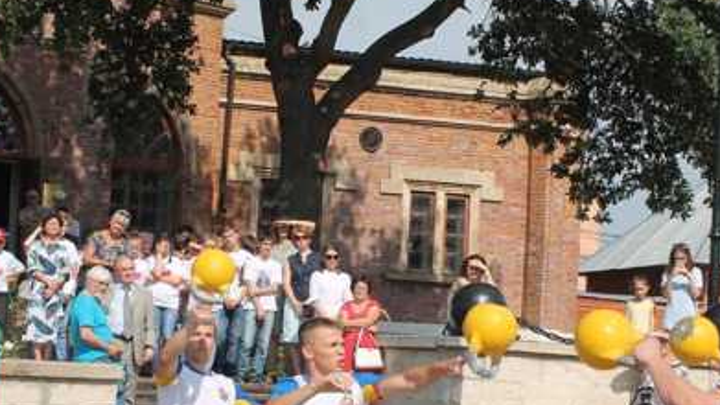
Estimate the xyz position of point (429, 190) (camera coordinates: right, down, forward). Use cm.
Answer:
(135, -23, 3249)

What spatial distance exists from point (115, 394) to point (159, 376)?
22.0 ft

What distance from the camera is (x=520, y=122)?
1073 inches

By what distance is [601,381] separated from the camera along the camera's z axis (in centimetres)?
1661

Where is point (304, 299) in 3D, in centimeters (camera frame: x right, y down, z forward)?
(-62, 109, 1893)

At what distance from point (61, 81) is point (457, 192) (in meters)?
8.30

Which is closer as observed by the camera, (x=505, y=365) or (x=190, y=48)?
(x=505, y=365)

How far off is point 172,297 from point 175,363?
987cm

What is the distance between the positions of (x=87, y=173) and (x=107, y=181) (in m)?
0.37

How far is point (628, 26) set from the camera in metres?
24.2

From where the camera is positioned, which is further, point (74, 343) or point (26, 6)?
point (26, 6)

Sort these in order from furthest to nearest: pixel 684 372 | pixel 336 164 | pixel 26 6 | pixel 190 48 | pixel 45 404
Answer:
pixel 336 164, pixel 190 48, pixel 26 6, pixel 684 372, pixel 45 404

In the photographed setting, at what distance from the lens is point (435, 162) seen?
107 feet

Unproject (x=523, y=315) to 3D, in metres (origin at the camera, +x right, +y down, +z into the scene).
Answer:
(3.26, 2.25, 33.42)

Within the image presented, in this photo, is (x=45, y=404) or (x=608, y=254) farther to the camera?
(x=608, y=254)

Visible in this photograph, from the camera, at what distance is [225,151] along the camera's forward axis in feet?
99.9

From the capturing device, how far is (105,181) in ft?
94.3

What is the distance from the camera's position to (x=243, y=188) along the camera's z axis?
100 feet

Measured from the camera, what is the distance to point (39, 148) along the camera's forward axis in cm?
2825

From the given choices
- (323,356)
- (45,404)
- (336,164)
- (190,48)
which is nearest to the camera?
(323,356)

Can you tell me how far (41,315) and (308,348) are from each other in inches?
368

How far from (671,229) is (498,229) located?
23996 millimetres

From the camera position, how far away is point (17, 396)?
14728mm
